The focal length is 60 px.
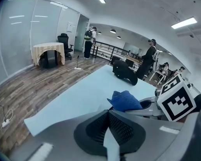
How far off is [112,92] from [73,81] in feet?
4.41

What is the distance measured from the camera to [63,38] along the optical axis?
1986mm

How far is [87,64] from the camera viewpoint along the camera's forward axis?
2.42 m

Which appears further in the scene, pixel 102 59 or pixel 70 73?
pixel 102 59

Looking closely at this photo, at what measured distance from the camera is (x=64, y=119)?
0.16 m

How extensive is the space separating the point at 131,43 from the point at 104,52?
1954mm

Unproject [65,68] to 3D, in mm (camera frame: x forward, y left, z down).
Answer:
(1861, 1177, -424)

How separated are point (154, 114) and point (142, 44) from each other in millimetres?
4615

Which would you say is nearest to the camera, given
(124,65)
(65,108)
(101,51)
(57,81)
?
(65,108)

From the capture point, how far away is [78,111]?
20.2cm

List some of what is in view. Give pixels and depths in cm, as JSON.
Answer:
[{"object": "cloth", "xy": [124, 99], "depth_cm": 17.3}]

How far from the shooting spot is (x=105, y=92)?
12.52 inches

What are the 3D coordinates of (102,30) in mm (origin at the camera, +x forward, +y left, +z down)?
(3858, -55, -3899)

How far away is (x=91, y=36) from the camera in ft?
7.27

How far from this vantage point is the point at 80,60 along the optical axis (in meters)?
2.61

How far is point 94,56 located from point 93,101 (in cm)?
365.5

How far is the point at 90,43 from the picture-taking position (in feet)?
8.26

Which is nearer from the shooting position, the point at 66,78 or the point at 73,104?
the point at 73,104
